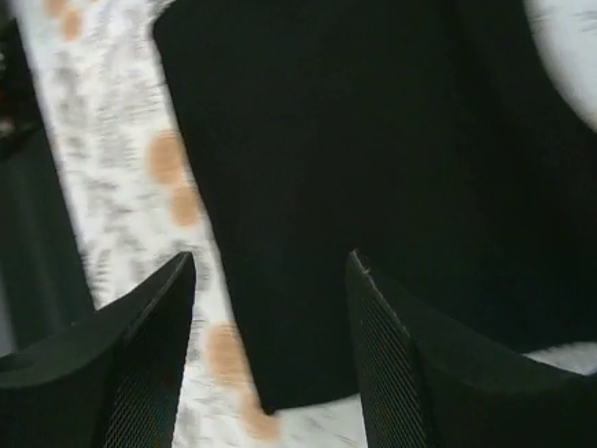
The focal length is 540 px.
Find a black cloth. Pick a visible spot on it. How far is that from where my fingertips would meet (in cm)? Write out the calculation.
Where the fingertips would meet: pixel (269, 264), depth ~ 14.9 cm
Black cloth: pixel (367, 102), depth ~ 30.1 cm
Ahead = object depth - fingertip depth = 30.1 - 14.9 = 15.2 cm
Right of the fingertips ~ 5.3 cm
Down from the fingertips ~ -7.0 cm
Total distance = sqrt(ahead**2 + right**2 + down**2) = sqrt(15.2**2 + 5.3**2 + (-7.0)**2) = 17.6 cm
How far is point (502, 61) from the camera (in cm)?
26.1
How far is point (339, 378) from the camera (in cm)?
30.0
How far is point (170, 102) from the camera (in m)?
0.391
